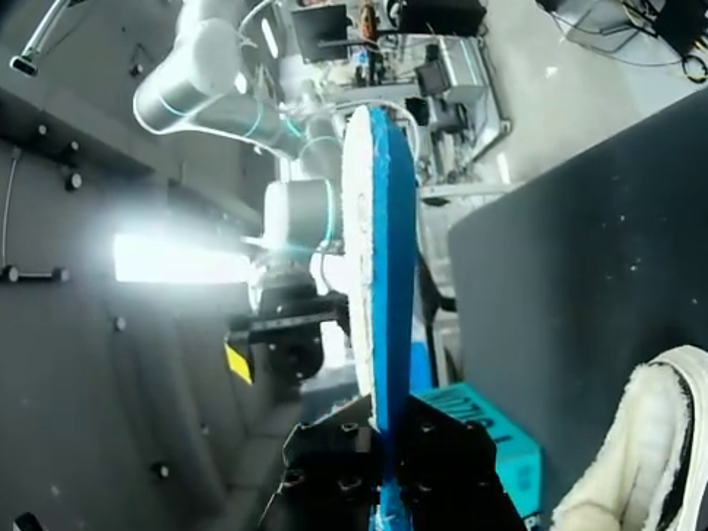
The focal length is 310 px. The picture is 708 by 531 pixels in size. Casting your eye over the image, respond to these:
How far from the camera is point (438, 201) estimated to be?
4.458ft

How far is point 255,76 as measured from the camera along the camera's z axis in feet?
13.171

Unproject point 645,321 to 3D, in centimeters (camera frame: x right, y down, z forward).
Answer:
(22.2, 3.9, 15.5)

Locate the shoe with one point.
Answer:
(642, 467)

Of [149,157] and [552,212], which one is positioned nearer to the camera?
[552,212]

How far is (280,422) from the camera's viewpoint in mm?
4748

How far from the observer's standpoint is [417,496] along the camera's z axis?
0.058 meters

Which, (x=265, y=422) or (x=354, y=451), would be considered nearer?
(x=354, y=451)

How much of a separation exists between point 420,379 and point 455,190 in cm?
92.9

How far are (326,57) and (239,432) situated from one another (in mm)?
4577

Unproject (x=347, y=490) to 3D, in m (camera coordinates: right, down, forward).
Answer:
(-0.003, 0.055, 0.062)

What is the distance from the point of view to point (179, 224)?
10.281ft

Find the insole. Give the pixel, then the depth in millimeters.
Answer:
(383, 280), 79 millimeters

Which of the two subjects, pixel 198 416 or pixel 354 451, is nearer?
pixel 354 451

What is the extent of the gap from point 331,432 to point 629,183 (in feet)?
0.847

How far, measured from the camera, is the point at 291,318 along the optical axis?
0.304 m

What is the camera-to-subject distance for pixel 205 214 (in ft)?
12.288

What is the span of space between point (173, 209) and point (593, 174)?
3649mm

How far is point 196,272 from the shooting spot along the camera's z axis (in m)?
2.403
